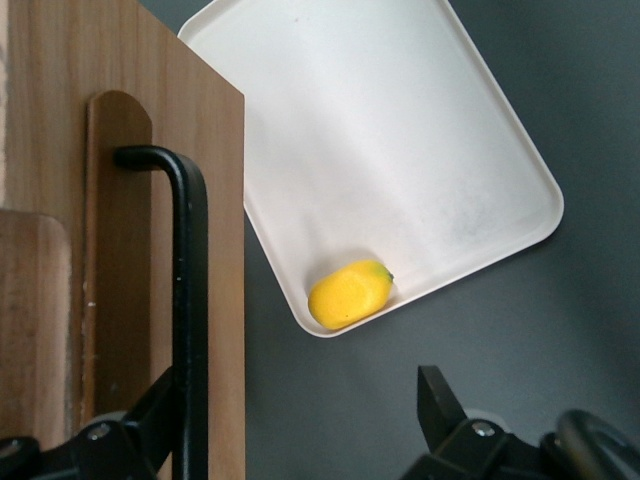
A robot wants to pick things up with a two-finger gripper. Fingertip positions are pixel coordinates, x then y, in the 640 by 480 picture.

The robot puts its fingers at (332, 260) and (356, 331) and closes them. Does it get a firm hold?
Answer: Yes

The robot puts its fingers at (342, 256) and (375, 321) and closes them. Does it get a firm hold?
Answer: Yes

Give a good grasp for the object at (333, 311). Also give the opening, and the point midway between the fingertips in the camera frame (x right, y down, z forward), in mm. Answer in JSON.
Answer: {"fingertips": [[336, 258], [370, 324]], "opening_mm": 70, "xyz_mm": [27, 49, 369]}

